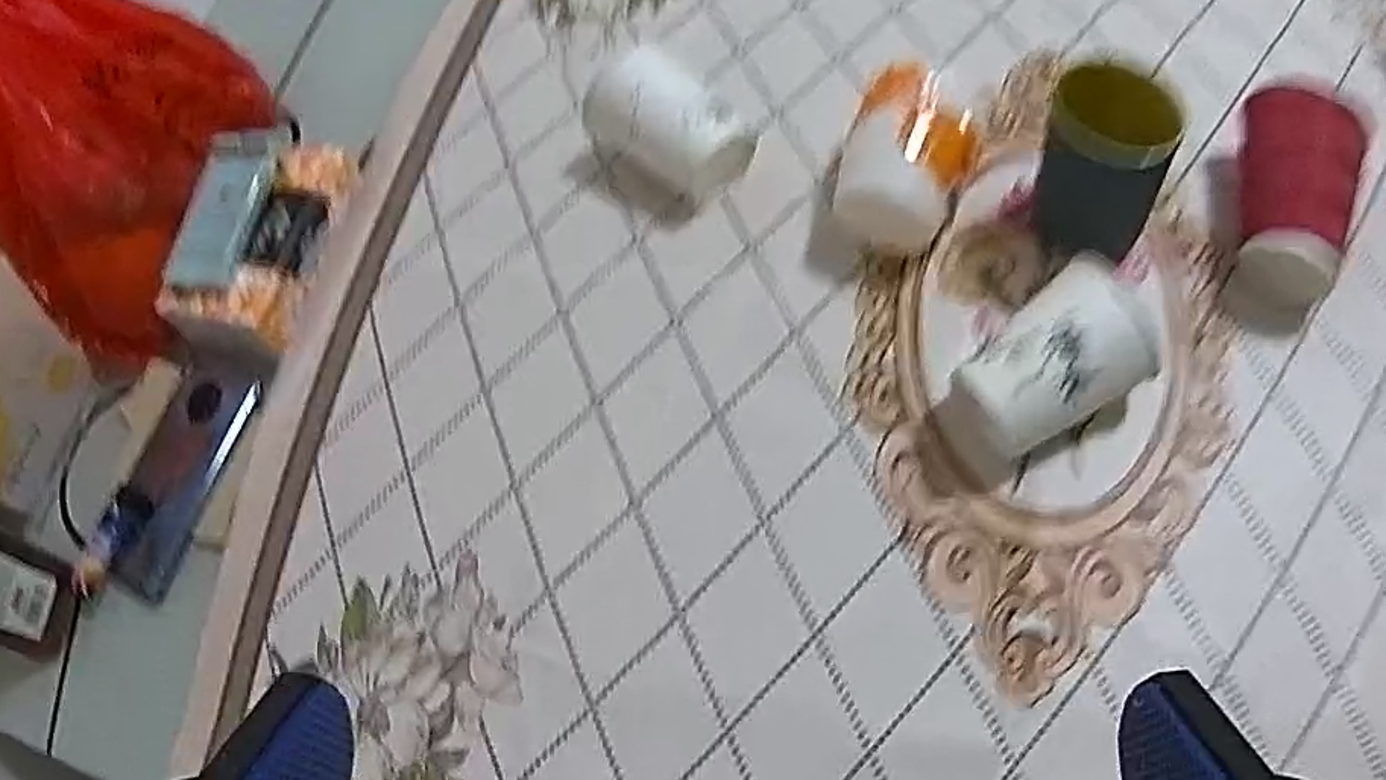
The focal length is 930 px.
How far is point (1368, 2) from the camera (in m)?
0.58
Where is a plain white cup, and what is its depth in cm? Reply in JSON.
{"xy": [1086, 342], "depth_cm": 41.8}
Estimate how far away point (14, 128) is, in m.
0.45
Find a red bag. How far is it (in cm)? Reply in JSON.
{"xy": [73, 102], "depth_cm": 47.8}
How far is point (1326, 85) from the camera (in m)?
0.54
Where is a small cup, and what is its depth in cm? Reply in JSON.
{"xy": [647, 110], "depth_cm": 52.0}
